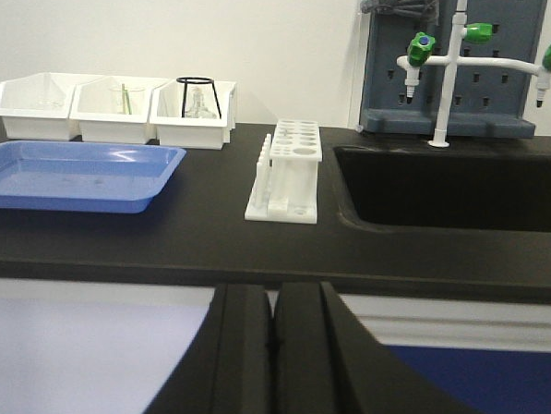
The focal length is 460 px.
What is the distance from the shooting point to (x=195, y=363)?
88 mm

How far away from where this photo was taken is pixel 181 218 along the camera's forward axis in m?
0.626

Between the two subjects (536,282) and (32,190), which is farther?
(32,190)

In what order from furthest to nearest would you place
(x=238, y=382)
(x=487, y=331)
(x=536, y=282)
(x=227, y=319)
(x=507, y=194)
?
(x=507, y=194) > (x=487, y=331) > (x=536, y=282) > (x=227, y=319) > (x=238, y=382)

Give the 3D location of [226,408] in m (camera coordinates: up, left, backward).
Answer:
(-0.032, 0.008, -0.075)

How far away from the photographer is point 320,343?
9.8cm

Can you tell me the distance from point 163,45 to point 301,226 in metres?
0.746

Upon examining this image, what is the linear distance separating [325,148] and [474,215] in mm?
373

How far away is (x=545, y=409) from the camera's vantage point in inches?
23.74

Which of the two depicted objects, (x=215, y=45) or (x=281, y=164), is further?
(x=215, y=45)

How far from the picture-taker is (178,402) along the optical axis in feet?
0.248

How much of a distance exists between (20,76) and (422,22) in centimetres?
101.1

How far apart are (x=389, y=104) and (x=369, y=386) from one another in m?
1.140

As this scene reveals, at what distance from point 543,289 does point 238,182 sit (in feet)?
1.499

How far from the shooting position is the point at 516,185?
101.1 centimetres

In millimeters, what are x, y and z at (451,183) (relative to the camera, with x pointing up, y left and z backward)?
(52, -389, -1018)

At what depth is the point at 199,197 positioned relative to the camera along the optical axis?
2.292 ft

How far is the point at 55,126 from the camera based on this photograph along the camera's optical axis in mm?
941

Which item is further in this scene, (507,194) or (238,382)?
(507,194)

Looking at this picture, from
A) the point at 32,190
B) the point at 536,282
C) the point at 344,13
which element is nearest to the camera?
the point at 536,282

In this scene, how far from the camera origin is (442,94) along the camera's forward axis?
3.325ft

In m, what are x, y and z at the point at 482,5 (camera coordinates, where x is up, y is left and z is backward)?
(0.466, -0.476, -1.056)

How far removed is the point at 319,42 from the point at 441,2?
0.289m
